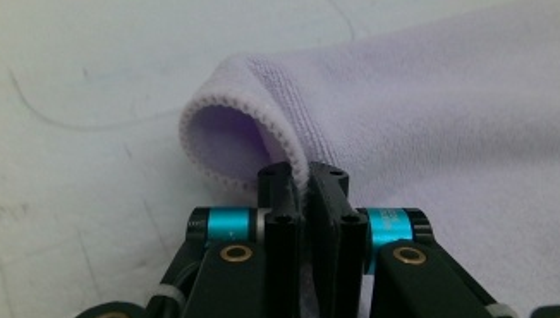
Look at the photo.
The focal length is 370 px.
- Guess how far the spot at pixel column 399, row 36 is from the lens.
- about 17.1 centimeters
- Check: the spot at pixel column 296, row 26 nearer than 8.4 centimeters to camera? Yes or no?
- no
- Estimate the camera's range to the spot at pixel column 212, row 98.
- about 9.4 centimeters
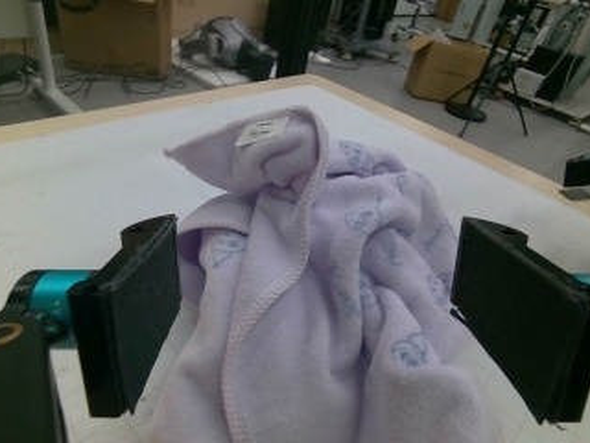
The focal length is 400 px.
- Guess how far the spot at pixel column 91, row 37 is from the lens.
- about 203.0 centimeters
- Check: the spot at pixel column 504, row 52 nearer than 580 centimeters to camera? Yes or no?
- yes
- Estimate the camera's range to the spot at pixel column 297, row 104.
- about 54.8 centimeters
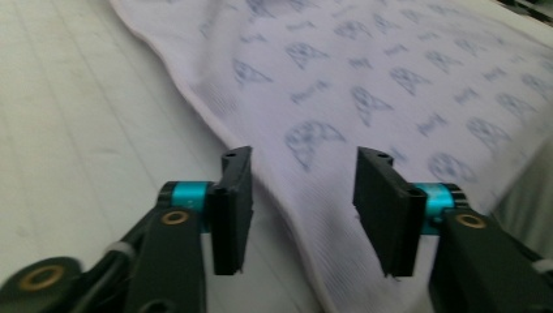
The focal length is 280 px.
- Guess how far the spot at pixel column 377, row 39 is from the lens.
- about 22.8 centimeters
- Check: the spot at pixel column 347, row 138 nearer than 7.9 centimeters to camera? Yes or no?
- no
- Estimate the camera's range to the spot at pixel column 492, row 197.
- about 14.1 centimeters
